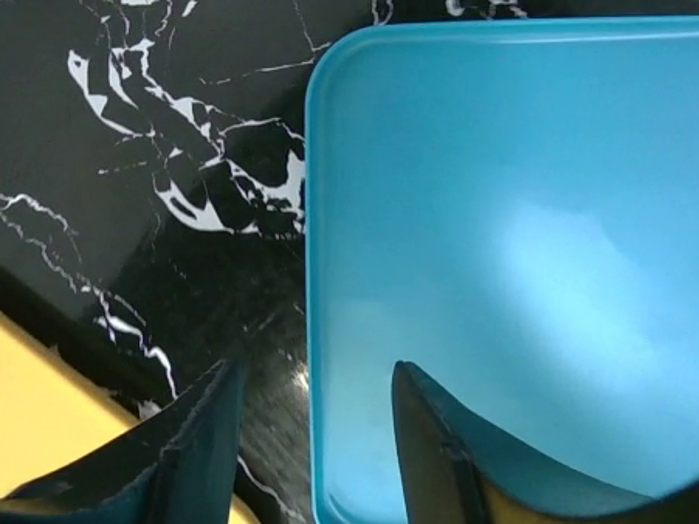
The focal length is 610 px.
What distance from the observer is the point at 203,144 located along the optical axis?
206 millimetres

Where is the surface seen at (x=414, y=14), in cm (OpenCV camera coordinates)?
(1.9, -7.4, 18.8)

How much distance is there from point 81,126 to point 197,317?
78 millimetres

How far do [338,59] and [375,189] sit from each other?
42mm

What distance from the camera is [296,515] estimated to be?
234 mm

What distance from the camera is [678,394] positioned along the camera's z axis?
20.1 cm

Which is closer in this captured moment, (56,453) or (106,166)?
(106,166)

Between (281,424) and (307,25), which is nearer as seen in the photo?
(307,25)

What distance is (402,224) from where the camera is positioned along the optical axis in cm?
20.2

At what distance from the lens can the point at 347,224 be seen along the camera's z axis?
0.670ft

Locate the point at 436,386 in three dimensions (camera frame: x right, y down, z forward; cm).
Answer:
(1.7, 2.5, 12.2)

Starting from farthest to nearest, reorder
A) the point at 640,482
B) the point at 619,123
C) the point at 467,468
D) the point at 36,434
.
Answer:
the point at 36,434
the point at 640,482
the point at 619,123
the point at 467,468

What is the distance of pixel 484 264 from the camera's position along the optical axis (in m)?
0.201

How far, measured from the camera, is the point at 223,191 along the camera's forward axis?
8.22 inches

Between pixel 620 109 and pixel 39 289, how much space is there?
0.212 meters

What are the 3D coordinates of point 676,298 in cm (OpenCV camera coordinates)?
(10.3, 1.2, 19.5)

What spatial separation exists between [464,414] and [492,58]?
0.401 ft

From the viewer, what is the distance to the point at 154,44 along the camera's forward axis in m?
0.201

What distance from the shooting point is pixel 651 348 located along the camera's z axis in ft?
0.653

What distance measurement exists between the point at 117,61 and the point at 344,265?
0.103 m

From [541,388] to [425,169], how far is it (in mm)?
84

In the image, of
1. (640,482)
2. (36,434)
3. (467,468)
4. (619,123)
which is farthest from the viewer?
(36,434)

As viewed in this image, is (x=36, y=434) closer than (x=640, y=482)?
No
